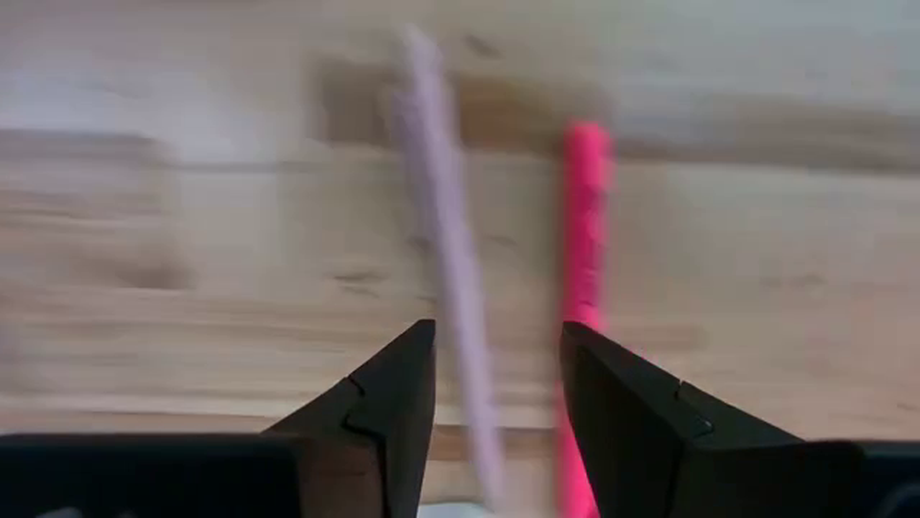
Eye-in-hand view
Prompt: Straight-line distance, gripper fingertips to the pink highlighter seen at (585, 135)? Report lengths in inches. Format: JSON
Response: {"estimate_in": 2.2}

